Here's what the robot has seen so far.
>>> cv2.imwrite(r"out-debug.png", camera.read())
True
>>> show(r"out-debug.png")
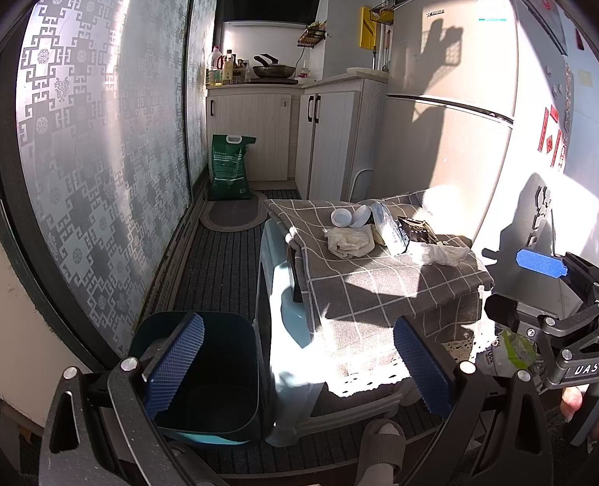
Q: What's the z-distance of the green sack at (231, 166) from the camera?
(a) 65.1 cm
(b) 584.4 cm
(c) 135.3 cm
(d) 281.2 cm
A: (c) 135.3 cm
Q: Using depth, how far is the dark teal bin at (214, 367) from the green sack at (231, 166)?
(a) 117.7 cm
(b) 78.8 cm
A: (a) 117.7 cm
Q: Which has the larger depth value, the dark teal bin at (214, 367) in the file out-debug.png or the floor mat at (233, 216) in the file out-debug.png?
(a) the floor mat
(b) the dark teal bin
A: (a) the floor mat
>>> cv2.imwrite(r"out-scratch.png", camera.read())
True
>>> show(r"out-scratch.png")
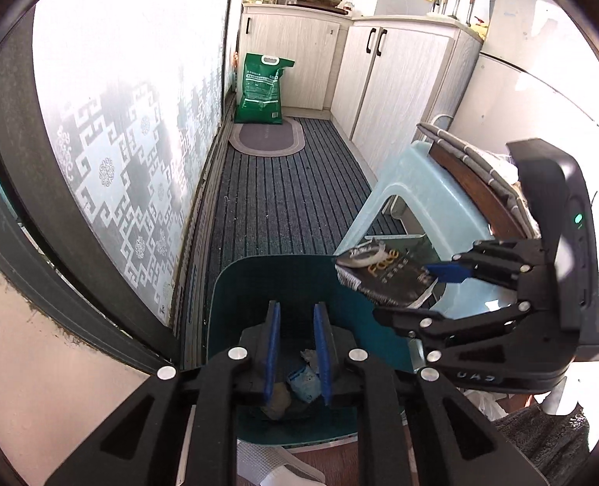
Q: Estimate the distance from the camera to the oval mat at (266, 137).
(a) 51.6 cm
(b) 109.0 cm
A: (b) 109.0 cm
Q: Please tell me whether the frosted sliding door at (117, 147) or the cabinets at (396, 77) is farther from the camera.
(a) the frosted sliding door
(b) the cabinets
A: (b) the cabinets
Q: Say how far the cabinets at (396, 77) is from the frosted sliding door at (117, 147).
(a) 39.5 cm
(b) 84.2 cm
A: (b) 84.2 cm
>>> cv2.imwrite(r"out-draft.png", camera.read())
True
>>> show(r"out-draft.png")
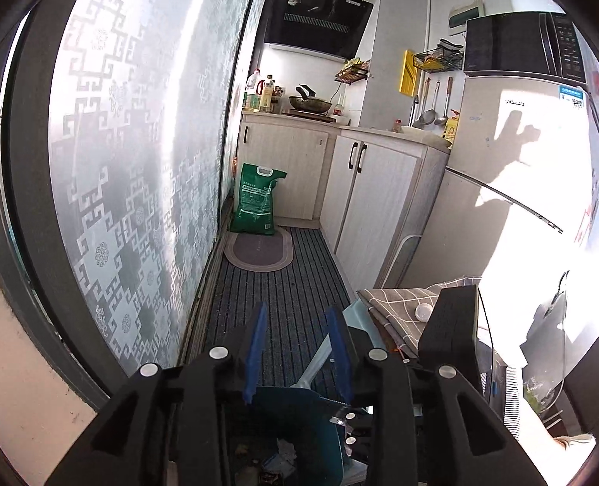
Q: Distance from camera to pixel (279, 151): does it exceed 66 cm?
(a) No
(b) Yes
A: (b) Yes
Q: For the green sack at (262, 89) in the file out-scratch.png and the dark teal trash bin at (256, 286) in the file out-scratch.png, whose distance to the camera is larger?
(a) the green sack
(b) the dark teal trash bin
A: (a) the green sack
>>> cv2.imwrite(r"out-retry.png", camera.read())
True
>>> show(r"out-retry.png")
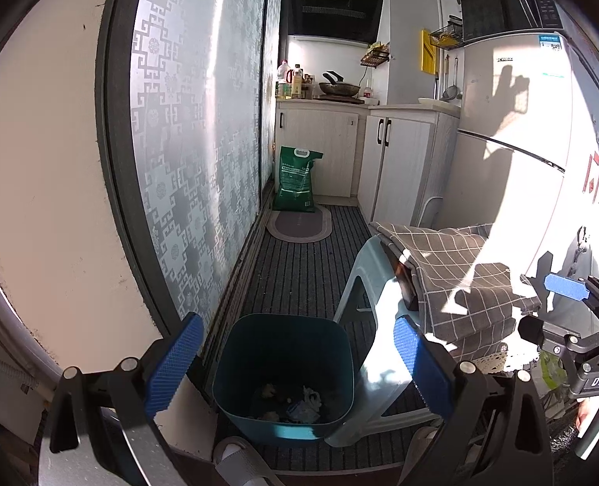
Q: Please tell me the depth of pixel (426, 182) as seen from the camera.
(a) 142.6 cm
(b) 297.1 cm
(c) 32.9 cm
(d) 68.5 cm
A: (d) 68.5 cm
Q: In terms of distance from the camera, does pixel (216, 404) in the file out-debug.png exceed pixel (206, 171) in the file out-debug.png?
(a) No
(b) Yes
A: (a) No
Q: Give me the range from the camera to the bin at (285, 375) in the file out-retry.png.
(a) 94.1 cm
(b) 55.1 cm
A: (b) 55.1 cm
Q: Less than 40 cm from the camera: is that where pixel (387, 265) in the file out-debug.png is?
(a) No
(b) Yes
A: (b) Yes
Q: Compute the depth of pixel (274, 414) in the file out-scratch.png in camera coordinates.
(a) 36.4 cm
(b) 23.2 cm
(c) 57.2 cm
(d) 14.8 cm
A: (a) 36.4 cm
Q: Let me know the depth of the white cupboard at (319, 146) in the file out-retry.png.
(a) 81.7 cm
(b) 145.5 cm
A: (b) 145.5 cm
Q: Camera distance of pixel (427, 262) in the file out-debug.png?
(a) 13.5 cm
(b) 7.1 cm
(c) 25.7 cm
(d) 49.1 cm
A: (c) 25.7 cm
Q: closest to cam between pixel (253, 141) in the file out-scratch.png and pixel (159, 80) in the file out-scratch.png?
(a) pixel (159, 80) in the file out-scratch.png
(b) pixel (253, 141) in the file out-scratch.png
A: (a) pixel (159, 80) in the file out-scratch.png
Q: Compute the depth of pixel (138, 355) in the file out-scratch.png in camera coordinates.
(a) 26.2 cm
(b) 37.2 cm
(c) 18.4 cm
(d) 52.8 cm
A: (c) 18.4 cm
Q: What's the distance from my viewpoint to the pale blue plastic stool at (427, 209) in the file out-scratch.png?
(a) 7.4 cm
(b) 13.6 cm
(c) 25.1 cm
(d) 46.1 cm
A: (c) 25.1 cm
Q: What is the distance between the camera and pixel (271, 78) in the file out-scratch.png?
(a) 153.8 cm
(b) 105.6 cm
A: (b) 105.6 cm
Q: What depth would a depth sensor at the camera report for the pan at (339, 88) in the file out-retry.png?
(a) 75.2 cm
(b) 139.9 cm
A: (b) 139.9 cm
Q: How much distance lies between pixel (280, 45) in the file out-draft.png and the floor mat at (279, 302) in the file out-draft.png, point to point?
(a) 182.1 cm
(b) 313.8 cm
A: (a) 182.1 cm
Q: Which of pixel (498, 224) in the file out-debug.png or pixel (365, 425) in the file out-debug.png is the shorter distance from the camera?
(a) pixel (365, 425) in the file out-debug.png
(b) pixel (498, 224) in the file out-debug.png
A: (b) pixel (498, 224) in the file out-debug.png
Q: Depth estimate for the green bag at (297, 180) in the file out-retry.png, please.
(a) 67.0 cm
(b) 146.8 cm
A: (b) 146.8 cm
